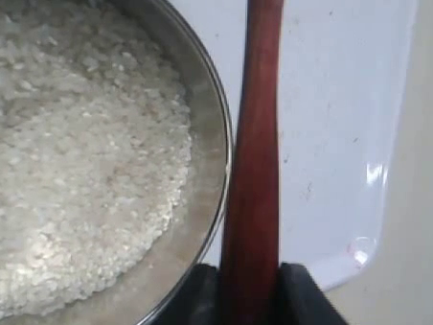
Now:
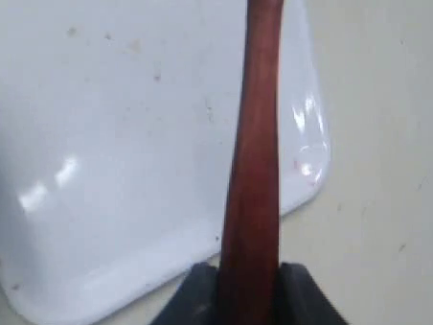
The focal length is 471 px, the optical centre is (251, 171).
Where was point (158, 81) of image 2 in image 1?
[286, 164]
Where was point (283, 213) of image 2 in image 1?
[333, 286]
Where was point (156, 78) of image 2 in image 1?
[286, 161]
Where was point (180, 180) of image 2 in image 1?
hidden
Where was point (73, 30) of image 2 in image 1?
hidden
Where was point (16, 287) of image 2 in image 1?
hidden
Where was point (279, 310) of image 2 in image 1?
on the gripper
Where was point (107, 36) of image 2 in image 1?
hidden
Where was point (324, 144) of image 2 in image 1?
[374, 237]
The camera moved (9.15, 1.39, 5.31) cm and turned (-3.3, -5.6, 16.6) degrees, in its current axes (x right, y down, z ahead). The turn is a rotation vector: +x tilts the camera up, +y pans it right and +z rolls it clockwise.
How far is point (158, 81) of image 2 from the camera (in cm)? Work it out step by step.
Same point in image 1: (286, 164)
Lens distortion: small
Without the rotation = (286, 164) rotated by (3.3, 5.6, -16.6) degrees = (325, 120)
Disparity in x = 325 - 158 = 167 px
Pixels from centre = 325 - 251 = 74 px
Depth = (focal length · move right - pixels from centre · move ahead) / disparity = (471 · 9.15 - 74 · 5.31) / 167 = (4309.65 - 392.94) / 167 = 3916.71 / 167 = 23.5 cm
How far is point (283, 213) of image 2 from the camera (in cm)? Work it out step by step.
Same point in image 1: (333, 286)
Lens distortion: small
Without the rotation = (333, 286) rotated by (3.3, 5.6, -16.6) degrees = (406, 225)
Disparity in x = 406 - 283 = 123 px
Pixels from centre = 406 - 251 = 155 px
Depth = (focal length · move right - pixels from centre · move ahead) / disparity = (471 · 9.15 - 155 · 5.31) / 123 = (4309.65 - 823.05) / 123 = 3486.6 / 123 = 28.3 cm
